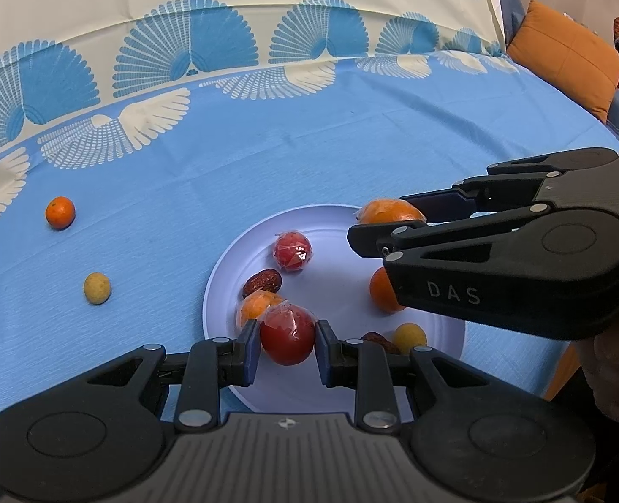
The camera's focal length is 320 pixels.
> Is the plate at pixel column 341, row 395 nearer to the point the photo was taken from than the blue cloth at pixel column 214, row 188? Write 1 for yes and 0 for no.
1
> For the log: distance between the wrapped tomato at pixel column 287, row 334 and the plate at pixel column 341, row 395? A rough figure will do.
Around 0.10 meters.
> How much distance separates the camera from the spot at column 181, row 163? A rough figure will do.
Around 0.36 meters.
